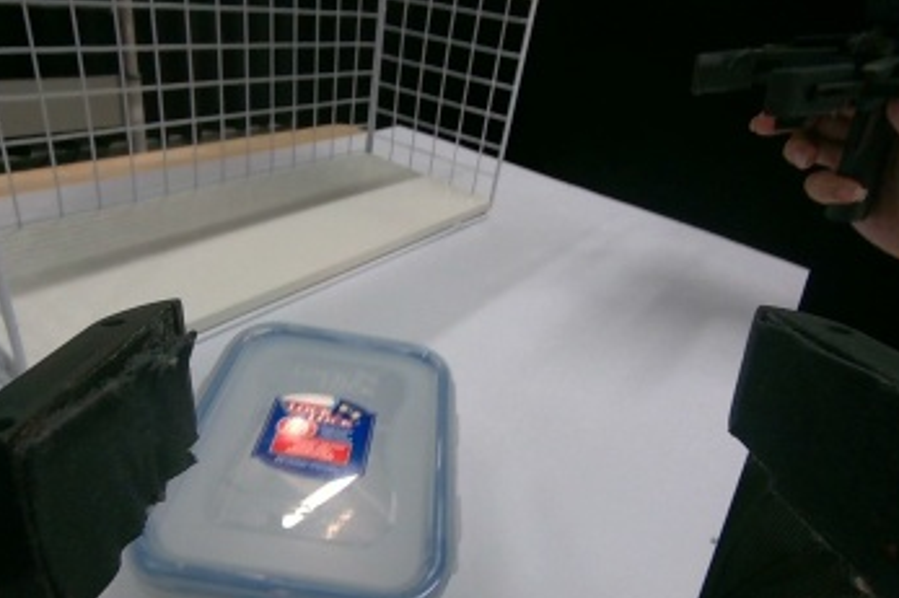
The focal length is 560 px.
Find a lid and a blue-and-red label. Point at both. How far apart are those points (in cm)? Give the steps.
Lid: pixel (304, 519), depth ~ 16.1 cm
Blue-and-red label: pixel (319, 428), depth ~ 19.1 cm
Offset across the image ~ 1.9 cm
Depth offset = 19.1 - 16.1 = 3.0 cm
Straight-line distance = sqrt(offset across the image**2 + depth offset**2) = sqrt(1.9**2 + 3.0**2) = 3.6 cm
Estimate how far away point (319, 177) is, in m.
0.51
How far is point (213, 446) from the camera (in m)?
0.18
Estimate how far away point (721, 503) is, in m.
0.26
